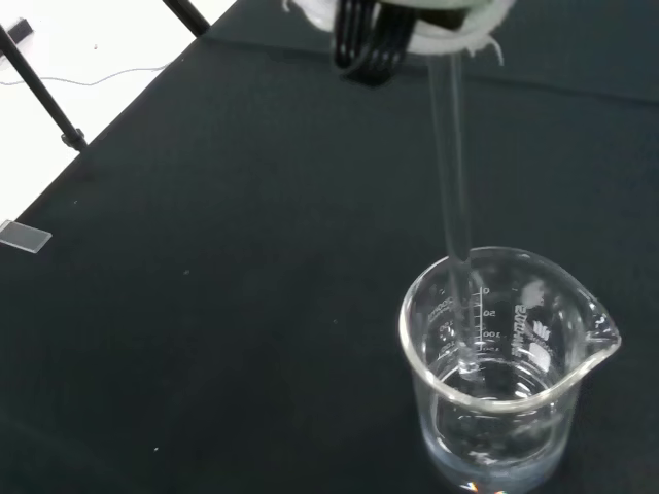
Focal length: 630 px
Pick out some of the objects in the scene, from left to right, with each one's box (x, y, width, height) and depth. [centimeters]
black tripod: [0, 25, 86, 126], 106.6 cm
clear glass beaker: [400, 247, 221, 247], 26.3 cm

